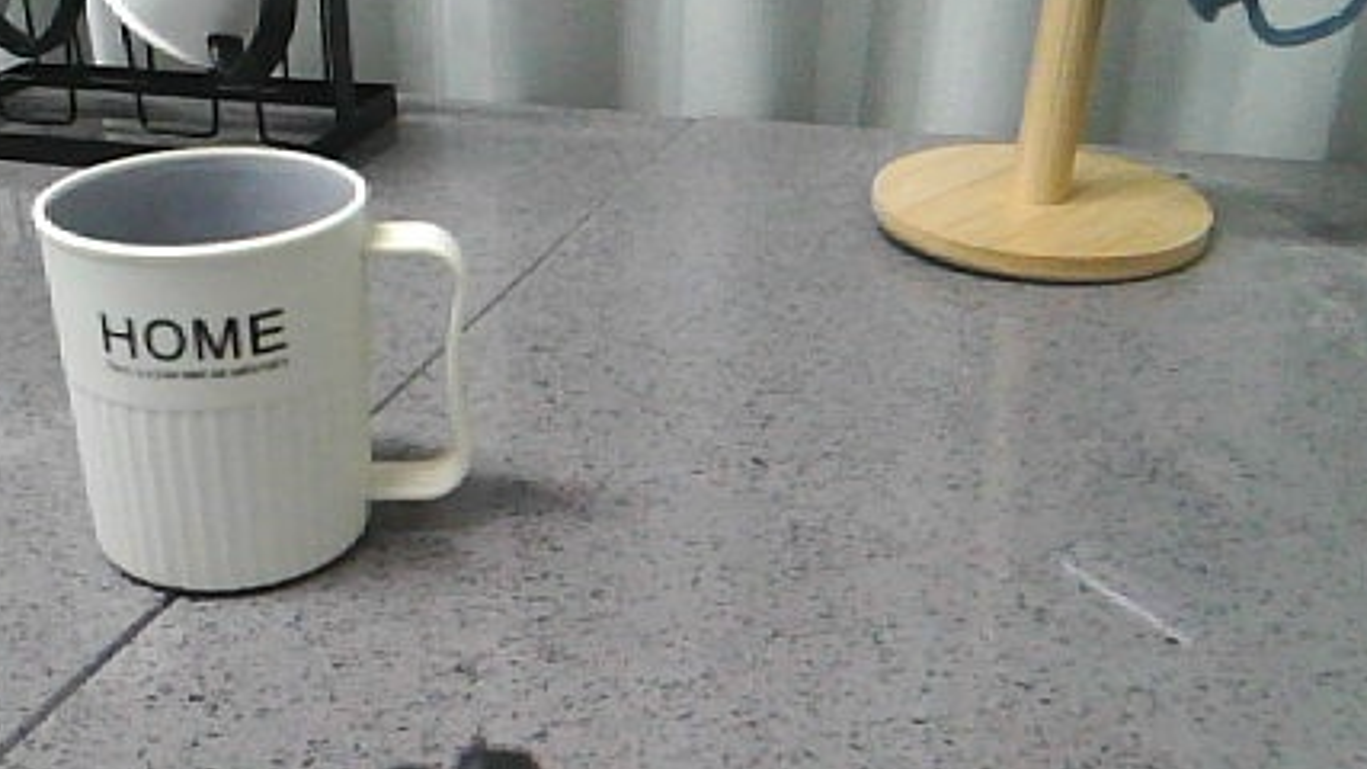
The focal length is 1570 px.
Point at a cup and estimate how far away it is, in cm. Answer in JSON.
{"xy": [209, 270], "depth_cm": 36.0}
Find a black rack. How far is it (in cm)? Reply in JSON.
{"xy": [65, 110], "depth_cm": 80.8}
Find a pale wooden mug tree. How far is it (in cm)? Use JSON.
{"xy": [1042, 206], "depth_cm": 61.4}
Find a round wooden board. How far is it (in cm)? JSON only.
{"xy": [1134, 222], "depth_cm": 59.7}
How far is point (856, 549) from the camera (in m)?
0.418
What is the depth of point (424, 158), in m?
0.738
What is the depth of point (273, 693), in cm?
37.0
